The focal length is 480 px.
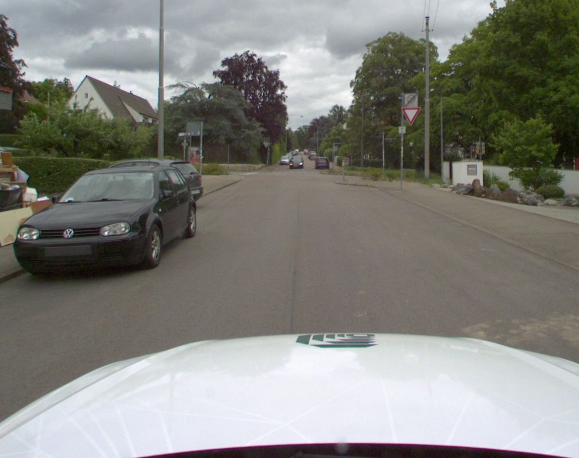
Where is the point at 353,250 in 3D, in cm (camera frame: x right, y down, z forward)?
(106, 32, 771)

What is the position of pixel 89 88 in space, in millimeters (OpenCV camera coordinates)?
(-25294, -17897, 62058)

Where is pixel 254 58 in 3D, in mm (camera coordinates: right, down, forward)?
(-5281, -26137, 72289)

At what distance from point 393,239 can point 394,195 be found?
9.97 m

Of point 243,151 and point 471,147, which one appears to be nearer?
point 471,147

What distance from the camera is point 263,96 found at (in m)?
70.6

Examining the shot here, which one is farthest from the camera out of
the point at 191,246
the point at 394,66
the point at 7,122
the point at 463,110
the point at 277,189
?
the point at 7,122

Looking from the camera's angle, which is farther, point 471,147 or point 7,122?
point 7,122

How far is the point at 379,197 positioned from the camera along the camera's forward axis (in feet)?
58.2

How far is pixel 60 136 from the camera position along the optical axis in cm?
2443

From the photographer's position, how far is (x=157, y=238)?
7.21m

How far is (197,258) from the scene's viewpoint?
24.8 ft

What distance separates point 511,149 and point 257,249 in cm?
2045

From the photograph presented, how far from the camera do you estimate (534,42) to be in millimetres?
26611

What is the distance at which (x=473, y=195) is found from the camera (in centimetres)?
1795

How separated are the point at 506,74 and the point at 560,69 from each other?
3132 millimetres

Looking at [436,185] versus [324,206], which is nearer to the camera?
[324,206]

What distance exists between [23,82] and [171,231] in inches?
2932

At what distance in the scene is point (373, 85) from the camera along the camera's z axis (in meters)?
53.7

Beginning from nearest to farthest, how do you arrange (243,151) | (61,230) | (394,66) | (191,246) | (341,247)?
(61,230) < (341,247) < (191,246) < (394,66) < (243,151)

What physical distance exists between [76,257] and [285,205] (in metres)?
8.80

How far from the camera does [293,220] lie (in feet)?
37.1

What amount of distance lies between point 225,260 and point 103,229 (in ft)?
5.84
